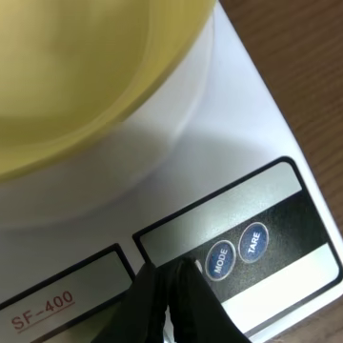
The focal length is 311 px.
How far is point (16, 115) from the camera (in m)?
0.094
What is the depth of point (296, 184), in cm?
11.9
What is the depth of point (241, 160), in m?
0.117
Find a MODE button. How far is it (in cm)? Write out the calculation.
Location: (216, 259)
Opposite edges: (221, 241), (221, 279)
Span in pixels = 279 - 241 = 38 px
True span: about 1.4 cm
Distance = focal length * true span / span in pixels = 311 * 1.4 / 38 = 11.5 cm
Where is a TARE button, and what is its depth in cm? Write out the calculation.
Location: (252, 242)
Opposite edges: (253, 223), (253, 262)
Span in pixels = 262 - 223 = 39 px
True span: about 1.5 cm
Distance = focal length * true span / span in pixels = 311 * 1.5 / 39 = 12.0 cm
